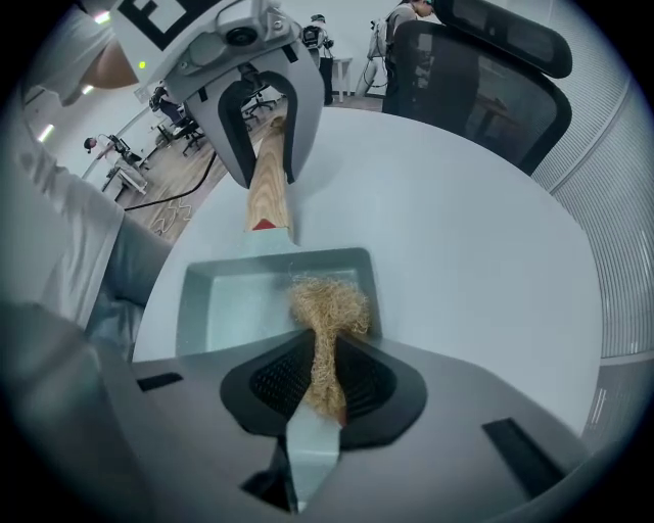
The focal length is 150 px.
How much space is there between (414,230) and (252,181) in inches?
6.50

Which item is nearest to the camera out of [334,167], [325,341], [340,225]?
[325,341]

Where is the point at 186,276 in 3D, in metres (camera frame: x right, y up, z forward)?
(-0.132, -0.018, 0.114)

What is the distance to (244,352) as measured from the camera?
2.48 inches

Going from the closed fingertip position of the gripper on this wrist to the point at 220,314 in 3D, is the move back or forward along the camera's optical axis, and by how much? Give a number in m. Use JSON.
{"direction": "forward", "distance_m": 0.023}

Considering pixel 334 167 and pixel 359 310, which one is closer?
pixel 359 310

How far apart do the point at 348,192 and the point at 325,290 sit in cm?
12.0

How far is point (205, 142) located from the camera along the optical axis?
1743 millimetres

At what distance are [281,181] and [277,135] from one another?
62mm

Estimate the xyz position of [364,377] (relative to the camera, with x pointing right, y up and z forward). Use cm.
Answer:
(1.8, -6.2, 6.7)

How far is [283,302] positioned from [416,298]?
116 millimetres

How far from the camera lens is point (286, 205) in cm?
12.4

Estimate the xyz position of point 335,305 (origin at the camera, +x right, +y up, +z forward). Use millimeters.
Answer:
(5, -36, 111)

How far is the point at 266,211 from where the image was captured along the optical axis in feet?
0.393

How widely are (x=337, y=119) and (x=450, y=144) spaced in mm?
229

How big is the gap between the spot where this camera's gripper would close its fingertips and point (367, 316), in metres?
0.037

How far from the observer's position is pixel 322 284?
0.120 m

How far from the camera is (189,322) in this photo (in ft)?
0.353

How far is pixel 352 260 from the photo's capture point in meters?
0.125

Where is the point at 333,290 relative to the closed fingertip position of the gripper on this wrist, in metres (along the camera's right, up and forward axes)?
(0.010, 0.027, 0.011)

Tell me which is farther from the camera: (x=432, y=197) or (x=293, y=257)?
(x=432, y=197)

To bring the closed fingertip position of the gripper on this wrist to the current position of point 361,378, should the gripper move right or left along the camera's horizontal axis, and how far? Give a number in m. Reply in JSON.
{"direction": "right", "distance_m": 0.024}

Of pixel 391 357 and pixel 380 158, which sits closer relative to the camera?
pixel 391 357

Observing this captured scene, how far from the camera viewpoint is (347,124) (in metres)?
0.246

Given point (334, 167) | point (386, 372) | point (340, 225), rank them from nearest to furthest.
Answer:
point (386, 372) → point (340, 225) → point (334, 167)

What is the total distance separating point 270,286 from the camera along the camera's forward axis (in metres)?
0.136

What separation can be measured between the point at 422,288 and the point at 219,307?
0.636 feet
